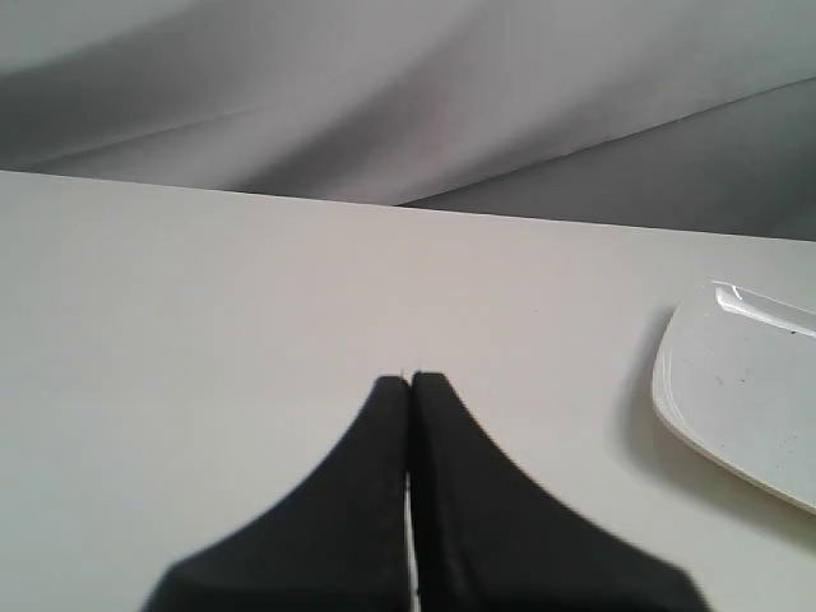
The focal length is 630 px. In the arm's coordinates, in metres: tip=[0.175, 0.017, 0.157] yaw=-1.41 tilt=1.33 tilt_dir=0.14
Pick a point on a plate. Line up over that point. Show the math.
Plate: at (740, 389)
Spot straight below the gripper: below the image
Error right in the image ≈ 0.257 m
Error up in the image ≈ 0.247 m
Image right, in the arm's axes = (cos(yaw), sin(yaw)) = (cos(-1.41), sin(-1.41)) = (0.160, -0.987)
Image up, in the arm's axes = (-sin(yaw), cos(yaw)) = (0.987, 0.160)
Move = error right × image right + error up × image up = 0.257 × (0.160, -0.987) + 0.247 × (0.987, 0.160) = (0.285, -0.214) m
New position = tip + move = (0.175, 0.017) + (0.285, -0.214) = (0.460, -0.197) m
Length of the move = √(0.285² + (-0.214)²) = 0.356 m
Lined up before moving (within 0.02 m)? 0.356 ≥ 0.02, so no
